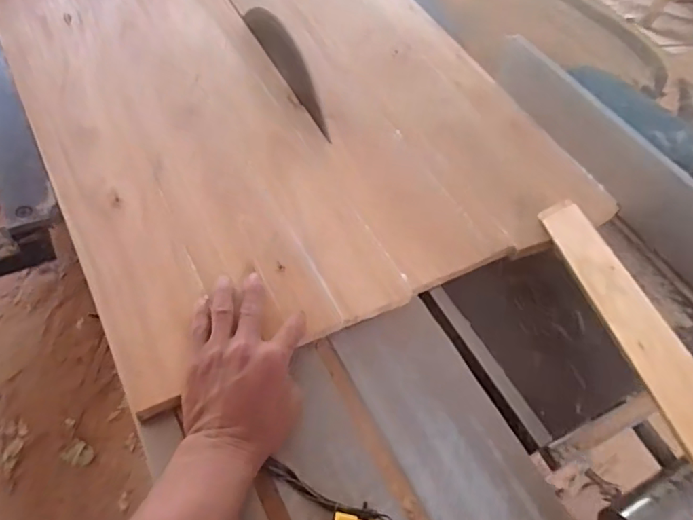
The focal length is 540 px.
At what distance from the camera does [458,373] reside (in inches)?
21.01

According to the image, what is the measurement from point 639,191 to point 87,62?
2.313ft

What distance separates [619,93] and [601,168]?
0.418 ft

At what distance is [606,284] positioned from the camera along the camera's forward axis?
0.52 meters

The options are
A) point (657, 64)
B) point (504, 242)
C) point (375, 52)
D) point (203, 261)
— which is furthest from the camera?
point (657, 64)

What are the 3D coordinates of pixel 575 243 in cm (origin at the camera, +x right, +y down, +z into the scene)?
(23.3, -1.7, 57.1)

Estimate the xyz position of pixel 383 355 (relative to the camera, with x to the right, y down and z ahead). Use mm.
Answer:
(35, 94, 539)

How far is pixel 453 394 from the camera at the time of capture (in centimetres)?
52.1

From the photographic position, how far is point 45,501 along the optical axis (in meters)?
1.19

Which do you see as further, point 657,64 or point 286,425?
point 657,64

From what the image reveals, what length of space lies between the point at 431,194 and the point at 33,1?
0.62m

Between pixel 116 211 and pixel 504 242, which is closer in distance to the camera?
pixel 116 211

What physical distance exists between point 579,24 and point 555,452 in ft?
2.60

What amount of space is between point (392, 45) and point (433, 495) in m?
0.63

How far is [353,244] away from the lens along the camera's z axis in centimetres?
58.9

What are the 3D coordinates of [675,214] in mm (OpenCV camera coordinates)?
(373, -51, 643)

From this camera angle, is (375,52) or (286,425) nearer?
(286,425)

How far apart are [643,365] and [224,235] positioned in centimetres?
40.1

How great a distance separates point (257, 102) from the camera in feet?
2.27

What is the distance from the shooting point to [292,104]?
0.70 metres

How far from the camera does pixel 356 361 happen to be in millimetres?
529

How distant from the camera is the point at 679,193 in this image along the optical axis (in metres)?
0.63

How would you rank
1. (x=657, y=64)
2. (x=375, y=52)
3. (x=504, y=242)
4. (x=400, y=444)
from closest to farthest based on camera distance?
(x=400, y=444) → (x=504, y=242) → (x=375, y=52) → (x=657, y=64)
